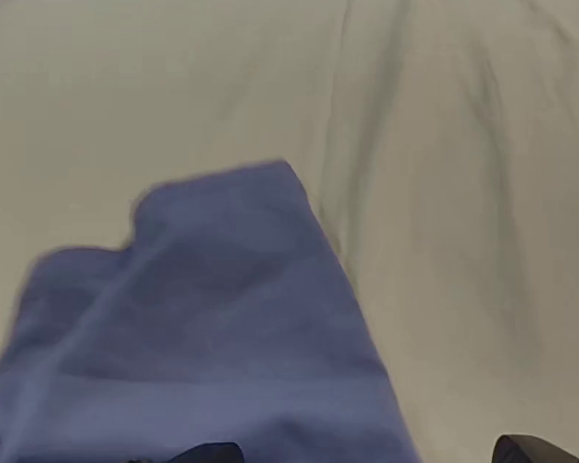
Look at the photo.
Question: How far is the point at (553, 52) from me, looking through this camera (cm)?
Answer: 24.6 cm

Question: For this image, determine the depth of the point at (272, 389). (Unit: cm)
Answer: 13.8 cm

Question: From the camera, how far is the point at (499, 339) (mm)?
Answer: 136 mm

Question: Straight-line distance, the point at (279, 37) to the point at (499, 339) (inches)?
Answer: 10.1 in

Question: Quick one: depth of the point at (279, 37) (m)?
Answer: 0.292 m

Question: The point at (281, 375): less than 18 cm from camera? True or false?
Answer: true

